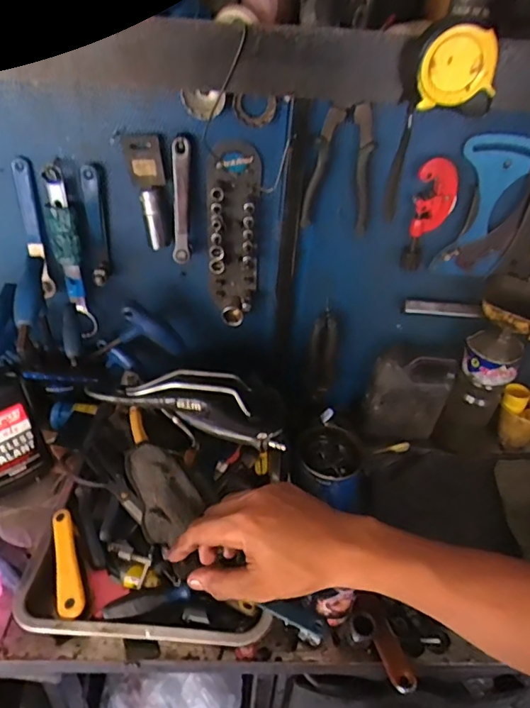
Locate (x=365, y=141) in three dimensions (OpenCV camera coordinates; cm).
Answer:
(12.6, -26.5, 63.6)

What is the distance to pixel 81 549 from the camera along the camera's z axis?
0.618 m

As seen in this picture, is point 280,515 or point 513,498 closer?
point 280,515

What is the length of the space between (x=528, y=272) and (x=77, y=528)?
723 millimetres

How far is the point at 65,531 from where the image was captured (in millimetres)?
622

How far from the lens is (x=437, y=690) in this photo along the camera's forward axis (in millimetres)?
650

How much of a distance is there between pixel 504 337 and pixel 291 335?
315 millimetres

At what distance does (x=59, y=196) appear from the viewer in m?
0.671

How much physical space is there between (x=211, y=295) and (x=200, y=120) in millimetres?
252

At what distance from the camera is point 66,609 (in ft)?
1.842

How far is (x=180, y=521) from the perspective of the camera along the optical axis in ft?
1.948

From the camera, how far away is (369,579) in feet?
1.271

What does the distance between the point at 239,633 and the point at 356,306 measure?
468 millimetres

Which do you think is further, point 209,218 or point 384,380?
point 384,380

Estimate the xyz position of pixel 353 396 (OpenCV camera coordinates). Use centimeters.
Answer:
(15.6, 7.5, 89.2)

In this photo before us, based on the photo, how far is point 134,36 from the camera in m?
0.570

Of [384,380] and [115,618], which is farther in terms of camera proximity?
[384,380]

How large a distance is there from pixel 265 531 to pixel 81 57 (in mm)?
558

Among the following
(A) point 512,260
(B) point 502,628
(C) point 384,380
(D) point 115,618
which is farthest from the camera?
(C) point 384,380

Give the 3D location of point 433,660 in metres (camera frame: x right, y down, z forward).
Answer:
(0.206, 0.373, 0.620)

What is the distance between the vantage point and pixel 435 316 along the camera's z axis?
773 millimetres

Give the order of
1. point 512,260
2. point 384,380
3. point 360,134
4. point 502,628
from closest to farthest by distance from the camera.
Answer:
1. point 502,628
2. point 360,134
3. point 512,260
4. point 384,380

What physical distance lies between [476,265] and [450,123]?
21.1 centimetres
